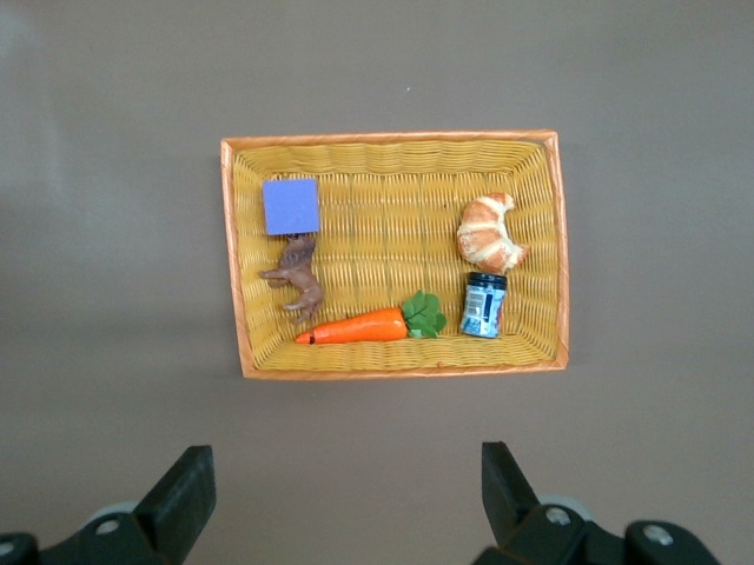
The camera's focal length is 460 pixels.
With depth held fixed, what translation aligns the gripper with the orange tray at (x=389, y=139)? right 25 mm and up 183 mm
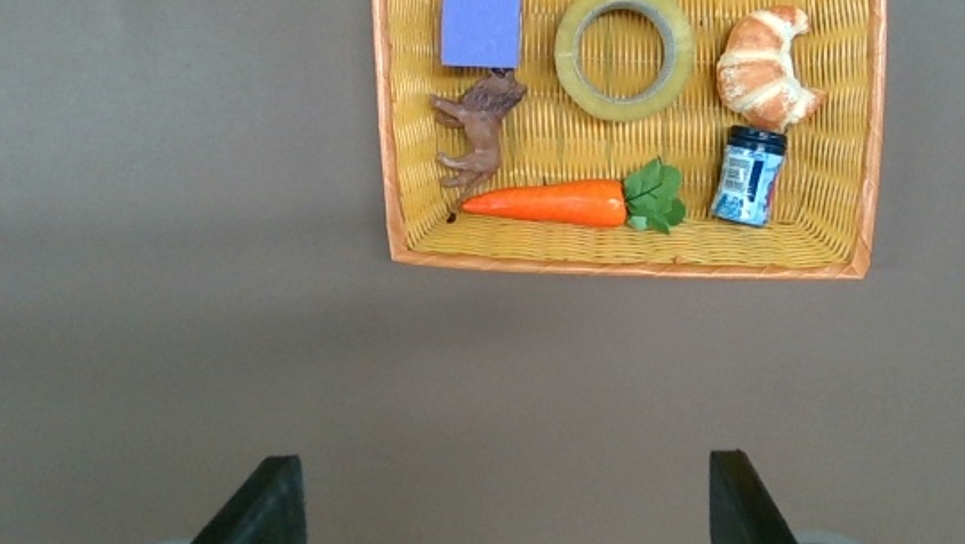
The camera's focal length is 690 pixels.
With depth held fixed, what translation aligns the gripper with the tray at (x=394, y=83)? left 113 mm and up 116 mm
